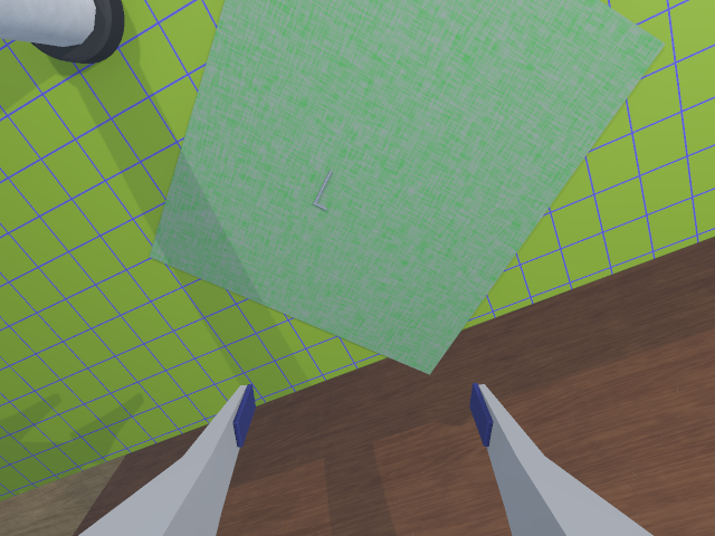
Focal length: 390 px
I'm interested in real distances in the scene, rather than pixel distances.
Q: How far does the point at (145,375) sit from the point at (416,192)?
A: 16.7 in
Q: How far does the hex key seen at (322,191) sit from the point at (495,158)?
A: 7.1 in
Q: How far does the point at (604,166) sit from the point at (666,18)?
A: 5.2 in
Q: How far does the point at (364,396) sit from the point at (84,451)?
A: 20.9 in
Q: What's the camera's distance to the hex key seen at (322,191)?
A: 16.1 in
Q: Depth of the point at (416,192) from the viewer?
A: 16.1 in
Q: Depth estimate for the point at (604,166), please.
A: 15.7 in
